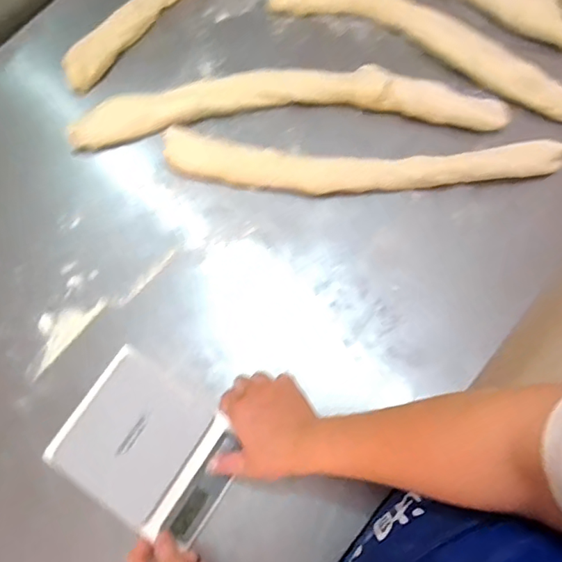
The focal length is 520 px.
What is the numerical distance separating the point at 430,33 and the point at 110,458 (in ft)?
2.191

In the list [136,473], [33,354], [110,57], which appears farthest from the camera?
[110,57]

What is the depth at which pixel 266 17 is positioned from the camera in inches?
29.49

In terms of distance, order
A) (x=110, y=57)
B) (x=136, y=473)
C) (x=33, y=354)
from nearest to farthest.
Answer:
(x=136, y=473) < (x=33, y=354) < (x=110, y=57)

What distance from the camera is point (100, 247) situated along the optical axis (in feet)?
2.176

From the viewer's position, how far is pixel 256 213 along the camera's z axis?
65.9cm

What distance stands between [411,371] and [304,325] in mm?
137

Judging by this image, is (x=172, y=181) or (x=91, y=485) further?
(x=172, y=181)

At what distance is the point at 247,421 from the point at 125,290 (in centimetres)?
23.6

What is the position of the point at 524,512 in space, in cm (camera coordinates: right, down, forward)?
(15.9, 15.1, 33.9)

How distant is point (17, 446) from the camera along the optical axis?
1.959 ft

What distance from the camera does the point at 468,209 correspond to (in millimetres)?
664

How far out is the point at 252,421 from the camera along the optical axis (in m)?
0.515

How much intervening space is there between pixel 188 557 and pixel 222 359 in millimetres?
209

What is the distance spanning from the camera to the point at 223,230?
2.165ft

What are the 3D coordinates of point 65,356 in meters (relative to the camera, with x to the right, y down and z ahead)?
(-0.255, 0.090, 0.617)

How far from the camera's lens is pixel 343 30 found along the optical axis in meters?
0.727

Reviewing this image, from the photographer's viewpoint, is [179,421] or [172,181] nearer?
[179,421]

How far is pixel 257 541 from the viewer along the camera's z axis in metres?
0.561

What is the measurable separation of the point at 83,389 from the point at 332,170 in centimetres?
39.9

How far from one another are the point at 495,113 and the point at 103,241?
0.529m

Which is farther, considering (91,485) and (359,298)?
(359,298)

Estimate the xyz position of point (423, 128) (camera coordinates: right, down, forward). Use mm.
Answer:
(189, -202, 689)
